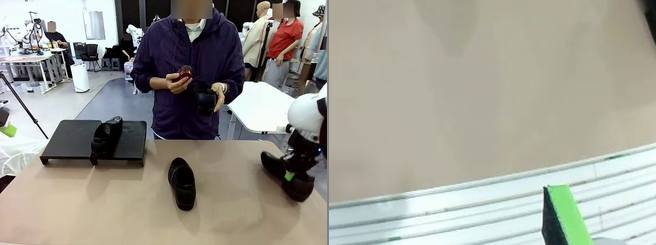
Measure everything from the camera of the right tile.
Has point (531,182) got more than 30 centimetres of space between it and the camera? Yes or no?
Yes.
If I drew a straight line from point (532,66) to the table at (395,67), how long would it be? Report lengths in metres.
Around 0.177 metres.
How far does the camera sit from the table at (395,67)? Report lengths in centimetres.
Around 50.0 centimetres.
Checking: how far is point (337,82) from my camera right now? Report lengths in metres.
Around 0.478 metres.
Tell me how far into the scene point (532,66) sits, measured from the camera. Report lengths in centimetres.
Around 55.4 centimetres.
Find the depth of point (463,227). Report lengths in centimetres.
Around 64.9 centimetres.
